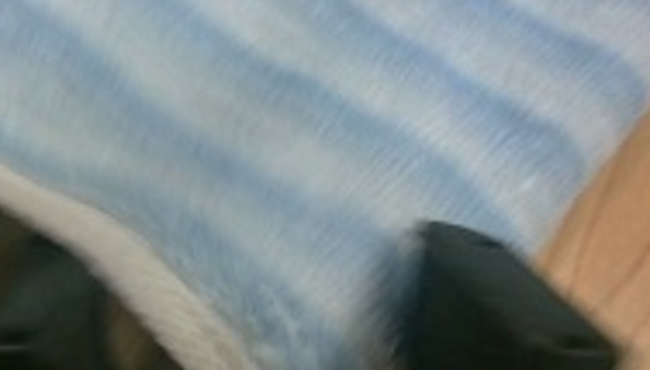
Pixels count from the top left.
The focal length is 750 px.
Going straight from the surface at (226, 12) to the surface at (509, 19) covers 5 cm.
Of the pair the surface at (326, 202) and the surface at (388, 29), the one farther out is the surface at (388, 29).
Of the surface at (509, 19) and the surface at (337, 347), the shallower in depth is the surface at (337, 347).
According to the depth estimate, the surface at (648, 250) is 15 cm from the camera.
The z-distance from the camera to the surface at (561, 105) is 14 cm.
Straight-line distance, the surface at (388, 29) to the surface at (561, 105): 3 cm.
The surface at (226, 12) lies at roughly 14 cm from the camera.
